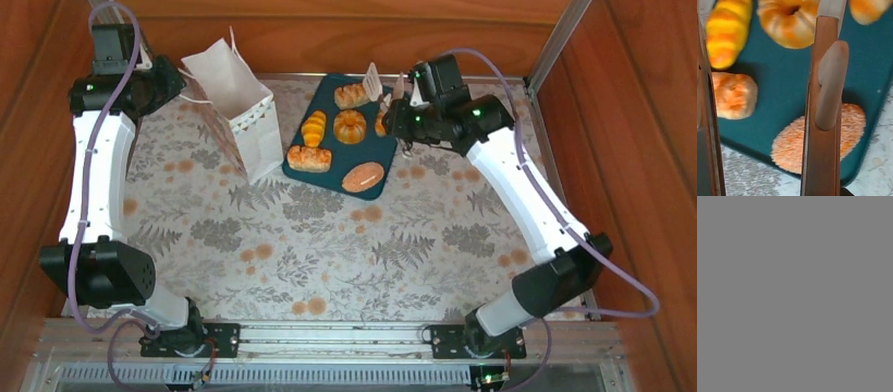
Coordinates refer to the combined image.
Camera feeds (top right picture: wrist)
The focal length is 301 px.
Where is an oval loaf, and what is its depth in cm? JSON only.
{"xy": [848, 132], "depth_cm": 31.5}
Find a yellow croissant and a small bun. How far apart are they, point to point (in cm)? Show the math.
Yellow croissant: pixel (728, 24), depth ≈ 39.7 cm
Small bun: pixel (736, 95), depth ≈ 36.9 cm
Gap in the image plane ≈ 9.6 cm
Depth gap = 39.7 - 36.9 = 2.8 cm
Total distance = √(gap in the image plane² + depth gap²) = √(9.6² + 2.8²) = 10.0 cm
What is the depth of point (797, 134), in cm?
32.1
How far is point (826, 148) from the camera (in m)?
0.080
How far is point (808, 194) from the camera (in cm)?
7.9
